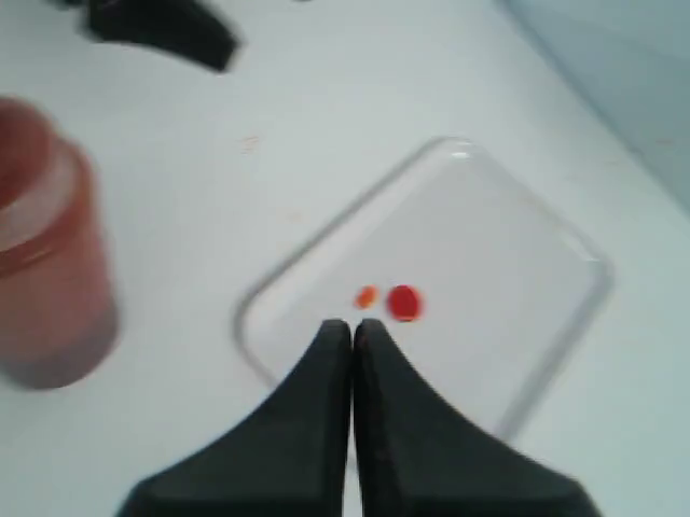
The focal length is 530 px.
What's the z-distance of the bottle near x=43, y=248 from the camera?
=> 205 mm
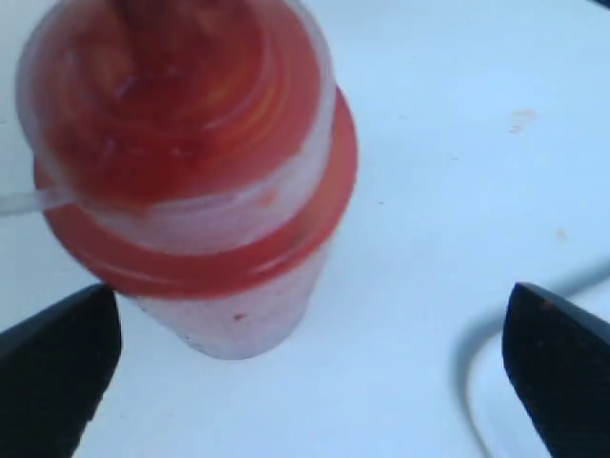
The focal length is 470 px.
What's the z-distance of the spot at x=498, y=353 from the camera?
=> 98 mm
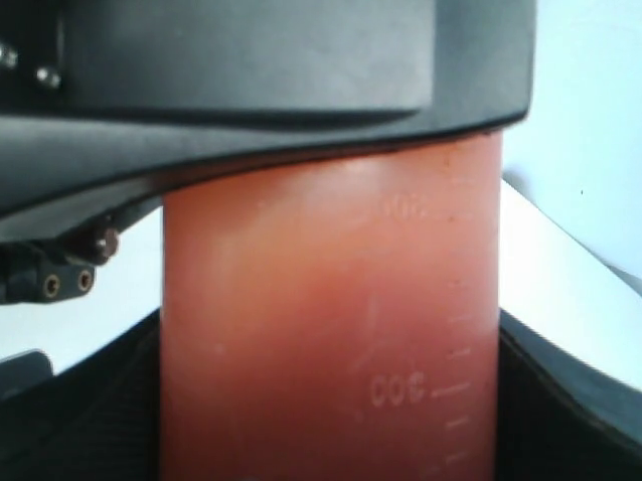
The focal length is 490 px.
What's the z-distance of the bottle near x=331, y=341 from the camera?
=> 77 mm
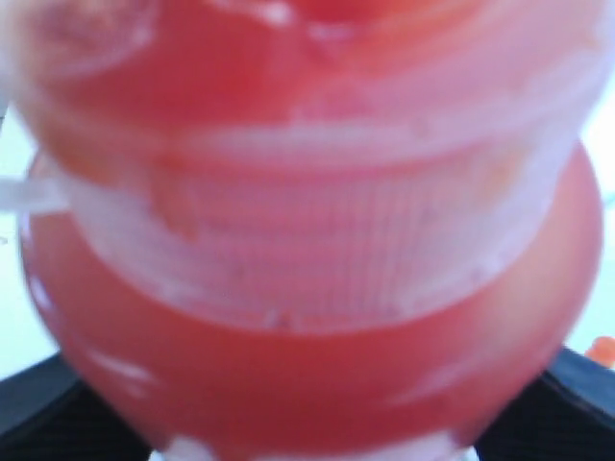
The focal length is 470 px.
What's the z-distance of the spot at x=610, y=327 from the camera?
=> 237 mm
